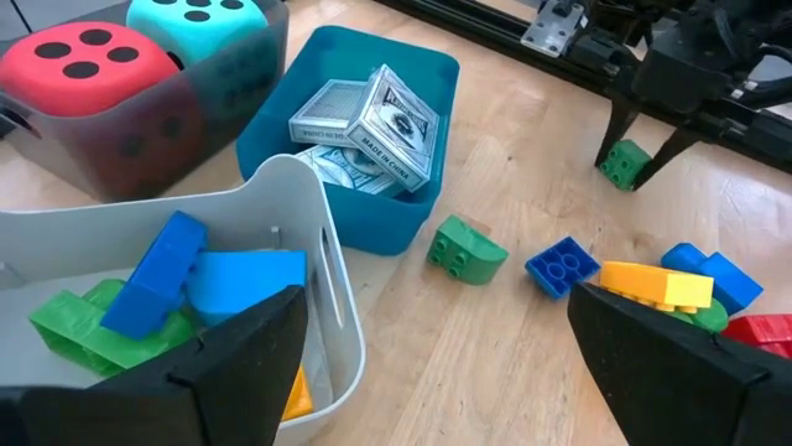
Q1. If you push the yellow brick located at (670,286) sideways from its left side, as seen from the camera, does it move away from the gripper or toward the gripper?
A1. Away from the gripper.

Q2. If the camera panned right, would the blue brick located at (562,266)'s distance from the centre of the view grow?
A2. No.

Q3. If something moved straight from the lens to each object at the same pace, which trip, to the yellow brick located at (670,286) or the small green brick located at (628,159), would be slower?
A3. The small green brick.

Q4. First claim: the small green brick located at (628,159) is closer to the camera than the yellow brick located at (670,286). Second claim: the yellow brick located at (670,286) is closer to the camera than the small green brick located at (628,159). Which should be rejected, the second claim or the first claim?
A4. The first claim.

